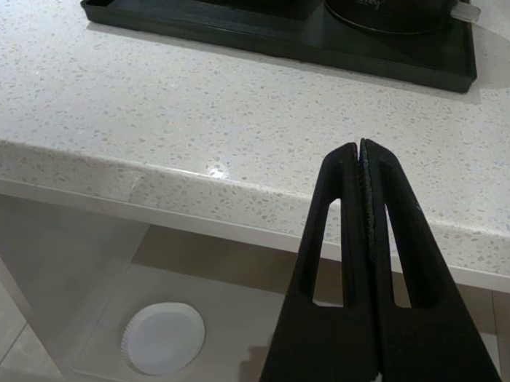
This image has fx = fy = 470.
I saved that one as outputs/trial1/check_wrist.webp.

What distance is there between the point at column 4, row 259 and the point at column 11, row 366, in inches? 32.9
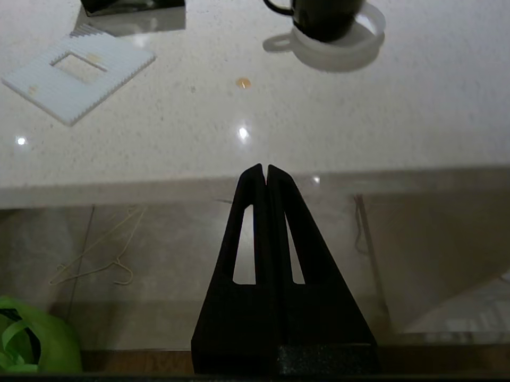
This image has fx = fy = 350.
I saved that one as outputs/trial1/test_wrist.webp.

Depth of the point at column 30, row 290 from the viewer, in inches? 44.1
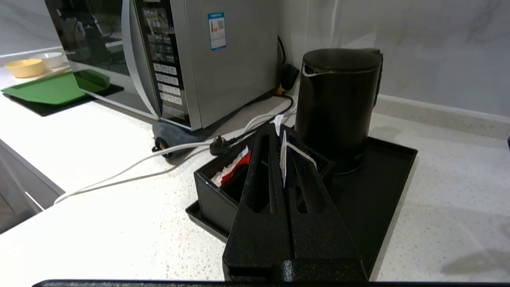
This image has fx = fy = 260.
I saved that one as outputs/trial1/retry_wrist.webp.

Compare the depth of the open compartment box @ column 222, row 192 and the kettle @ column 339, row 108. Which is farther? kettle
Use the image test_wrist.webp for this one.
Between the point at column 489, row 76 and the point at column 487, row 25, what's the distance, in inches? 3.2
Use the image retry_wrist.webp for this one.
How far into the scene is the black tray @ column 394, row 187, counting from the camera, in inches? 16.0
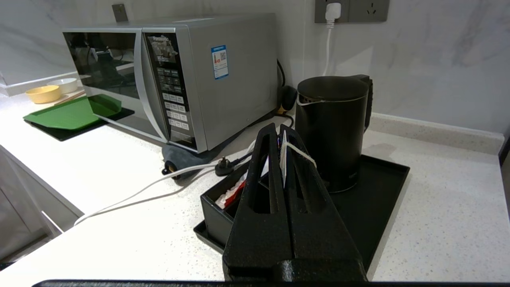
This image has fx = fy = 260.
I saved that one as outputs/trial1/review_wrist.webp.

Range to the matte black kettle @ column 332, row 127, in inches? 16.4
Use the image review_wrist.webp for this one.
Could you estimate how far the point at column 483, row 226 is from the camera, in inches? 15.5
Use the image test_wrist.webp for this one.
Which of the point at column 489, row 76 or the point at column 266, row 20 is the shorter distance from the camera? point at column 489, row 76
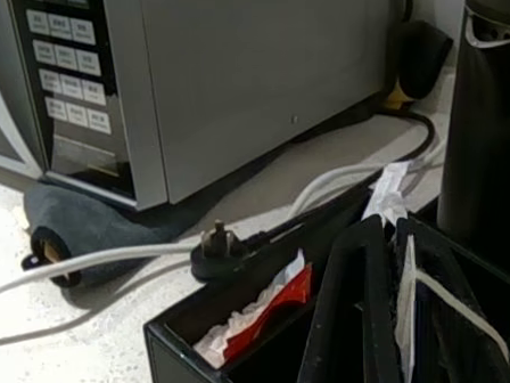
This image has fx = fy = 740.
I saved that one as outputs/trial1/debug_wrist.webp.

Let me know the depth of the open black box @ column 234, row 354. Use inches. 11.9
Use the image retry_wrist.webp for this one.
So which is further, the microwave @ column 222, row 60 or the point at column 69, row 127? point at column 69, row 127
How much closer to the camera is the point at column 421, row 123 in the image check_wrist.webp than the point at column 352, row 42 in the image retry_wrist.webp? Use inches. 10.4
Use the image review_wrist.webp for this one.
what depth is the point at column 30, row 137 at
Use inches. 30.6
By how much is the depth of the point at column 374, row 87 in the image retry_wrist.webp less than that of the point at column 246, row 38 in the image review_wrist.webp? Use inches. 8.1
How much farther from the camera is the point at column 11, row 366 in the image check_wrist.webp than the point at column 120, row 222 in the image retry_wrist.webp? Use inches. 31.1
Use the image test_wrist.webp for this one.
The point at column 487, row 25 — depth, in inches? 15.4
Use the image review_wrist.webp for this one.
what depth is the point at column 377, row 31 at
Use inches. 22.7
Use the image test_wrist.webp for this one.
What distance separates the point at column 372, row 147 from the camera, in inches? 12.2
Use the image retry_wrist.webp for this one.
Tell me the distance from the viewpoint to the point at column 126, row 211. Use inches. 15.2
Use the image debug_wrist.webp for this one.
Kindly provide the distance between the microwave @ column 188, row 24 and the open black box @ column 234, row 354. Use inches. 11.0
